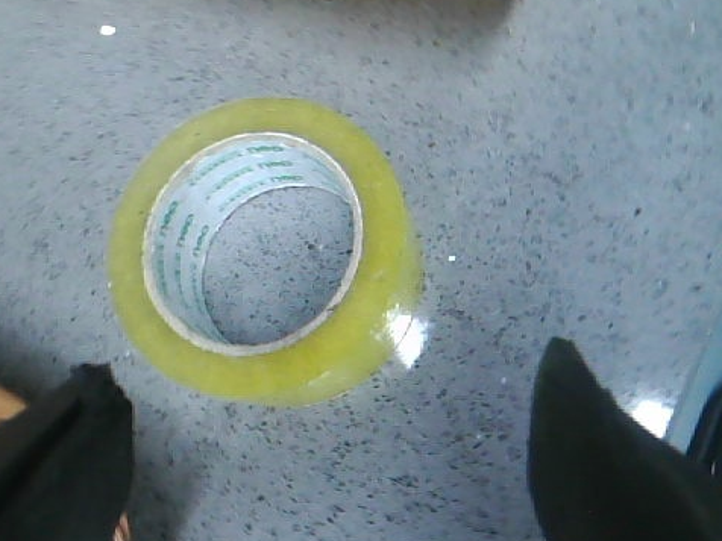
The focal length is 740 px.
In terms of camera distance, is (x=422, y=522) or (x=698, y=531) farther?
(x=422, y=522)

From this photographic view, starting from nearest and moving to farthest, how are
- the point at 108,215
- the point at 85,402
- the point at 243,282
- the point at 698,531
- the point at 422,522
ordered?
1. the point at 698,531
2. the point at 85,402
3. the point at 422,522
4. the point at 243,282
5. the point at 108,215

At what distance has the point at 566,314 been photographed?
0.916 feet

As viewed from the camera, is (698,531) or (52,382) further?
(52,382)

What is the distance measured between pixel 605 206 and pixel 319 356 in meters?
0.13

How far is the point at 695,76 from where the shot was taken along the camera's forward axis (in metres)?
0.29

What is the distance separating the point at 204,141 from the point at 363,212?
70mm

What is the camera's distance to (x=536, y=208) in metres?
0.29

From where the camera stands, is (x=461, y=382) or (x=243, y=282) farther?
(x=243, y=282)

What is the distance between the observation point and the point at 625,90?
0.30 m

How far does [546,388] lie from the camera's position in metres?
0.11

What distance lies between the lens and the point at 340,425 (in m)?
0.29

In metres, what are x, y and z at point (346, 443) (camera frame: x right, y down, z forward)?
(-0.006, 0.066, 0.284)

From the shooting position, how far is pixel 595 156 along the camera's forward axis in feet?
0.96

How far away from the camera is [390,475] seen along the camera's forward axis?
0.28 meters

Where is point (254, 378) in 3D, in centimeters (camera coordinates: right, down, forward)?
(-3.6, 3.6, 24.8)

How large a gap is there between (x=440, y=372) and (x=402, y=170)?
8.5cm

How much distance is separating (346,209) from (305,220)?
18 mm

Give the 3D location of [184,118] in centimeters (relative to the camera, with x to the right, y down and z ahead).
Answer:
(-8.1, -6.9, 33.7)

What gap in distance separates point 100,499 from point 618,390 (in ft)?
0.69

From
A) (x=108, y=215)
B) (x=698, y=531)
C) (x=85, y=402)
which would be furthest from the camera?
(x=108, y=215)

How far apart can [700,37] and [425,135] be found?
11.3 centimetres

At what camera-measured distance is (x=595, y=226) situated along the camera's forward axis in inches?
11.24
